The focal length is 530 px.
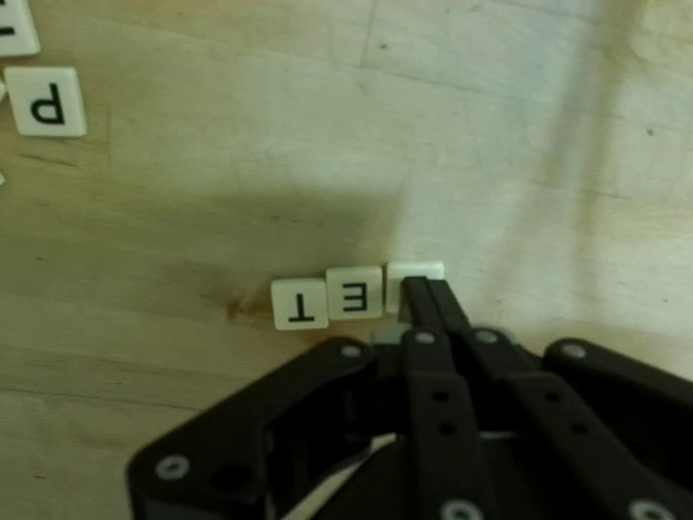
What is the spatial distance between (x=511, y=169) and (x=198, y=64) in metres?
0.098

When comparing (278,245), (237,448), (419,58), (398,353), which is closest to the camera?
(237,448)

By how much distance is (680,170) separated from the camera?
16.9 cm

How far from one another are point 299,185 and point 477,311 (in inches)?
3.07

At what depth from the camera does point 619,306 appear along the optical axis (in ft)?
0.629

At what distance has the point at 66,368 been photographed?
0.194m

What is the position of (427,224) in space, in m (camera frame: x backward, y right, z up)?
(-0.173, 0.026, 0.012)

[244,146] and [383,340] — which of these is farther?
[244,146]

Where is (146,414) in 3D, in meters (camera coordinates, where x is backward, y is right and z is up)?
(-0.206, -0.079, -0.061)

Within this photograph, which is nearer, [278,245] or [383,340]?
[383,340]

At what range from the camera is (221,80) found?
149mm

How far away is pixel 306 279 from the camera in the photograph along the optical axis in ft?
0.591

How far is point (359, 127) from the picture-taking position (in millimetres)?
157

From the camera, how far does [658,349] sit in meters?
0.202

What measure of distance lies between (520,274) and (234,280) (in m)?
0.098

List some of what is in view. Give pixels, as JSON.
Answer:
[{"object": "pale tile", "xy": [398, 275]}]

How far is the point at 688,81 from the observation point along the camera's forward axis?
0.156 m

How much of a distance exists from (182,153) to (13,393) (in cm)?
12.1
